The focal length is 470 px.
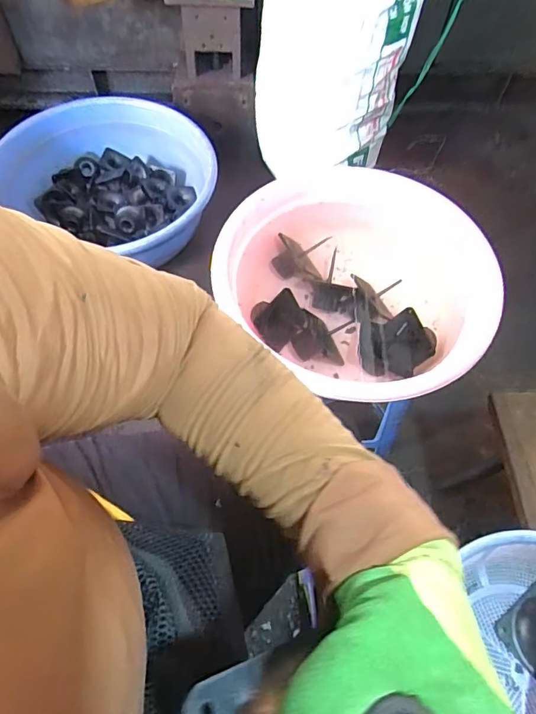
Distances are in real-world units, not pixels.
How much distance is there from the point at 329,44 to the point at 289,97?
0.652 feet

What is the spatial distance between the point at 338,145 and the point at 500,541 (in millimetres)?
1170

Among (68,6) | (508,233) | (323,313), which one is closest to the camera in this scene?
(323,313)

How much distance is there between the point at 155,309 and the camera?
0.265 metres

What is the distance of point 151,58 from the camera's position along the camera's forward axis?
153.6 cm

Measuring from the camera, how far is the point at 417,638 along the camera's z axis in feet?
0.560

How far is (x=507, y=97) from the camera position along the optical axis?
5.795ft

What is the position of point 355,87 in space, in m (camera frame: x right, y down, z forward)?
(0.222, -0.687, 1.205)

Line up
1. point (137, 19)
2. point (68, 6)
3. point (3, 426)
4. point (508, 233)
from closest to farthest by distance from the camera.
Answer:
point (3, 426) → point (68, 6) → point (137, 19) → point (508, 233)

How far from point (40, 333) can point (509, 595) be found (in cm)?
60.6

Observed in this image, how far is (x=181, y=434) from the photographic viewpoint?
297 millimetres

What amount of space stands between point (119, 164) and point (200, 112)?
1.007ft

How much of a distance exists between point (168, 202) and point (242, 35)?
0.502m

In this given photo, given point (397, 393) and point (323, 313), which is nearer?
point (397, 393)

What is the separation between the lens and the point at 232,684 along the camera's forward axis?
0.174m

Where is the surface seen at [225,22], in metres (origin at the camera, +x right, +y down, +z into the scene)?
(-0.118, -0.919, 1.300)

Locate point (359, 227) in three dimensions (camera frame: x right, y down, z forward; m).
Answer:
(0.168, -0.236, 0.862)

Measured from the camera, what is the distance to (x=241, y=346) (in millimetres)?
294

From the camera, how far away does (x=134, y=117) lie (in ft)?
4.836

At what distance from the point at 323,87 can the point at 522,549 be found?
1.194 meters

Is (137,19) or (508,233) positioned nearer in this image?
(137,19)

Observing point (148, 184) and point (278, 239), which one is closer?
point (278, 239)

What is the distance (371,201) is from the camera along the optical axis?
33.39 inches
